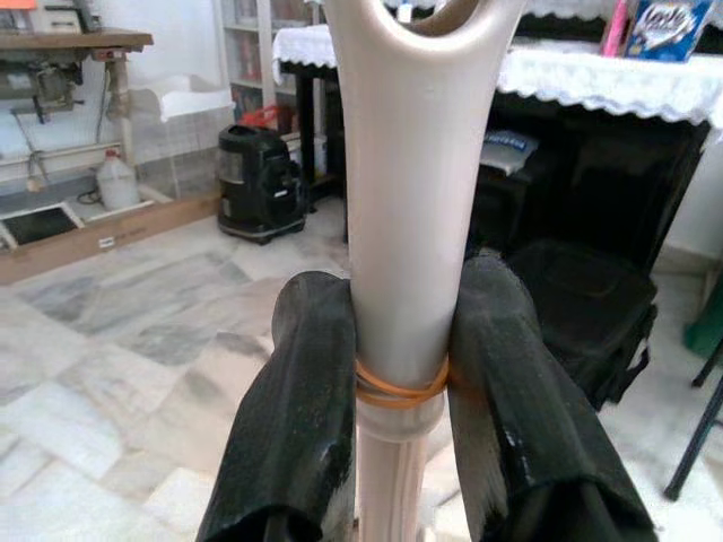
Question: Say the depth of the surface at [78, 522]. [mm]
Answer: 853

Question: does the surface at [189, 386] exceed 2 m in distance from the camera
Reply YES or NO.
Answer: NO.

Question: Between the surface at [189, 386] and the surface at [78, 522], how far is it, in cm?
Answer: 34.5

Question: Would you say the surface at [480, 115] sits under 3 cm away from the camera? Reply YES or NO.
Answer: NO.

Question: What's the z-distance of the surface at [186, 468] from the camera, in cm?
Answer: 94.7

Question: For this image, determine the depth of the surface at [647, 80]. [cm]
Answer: 111.9

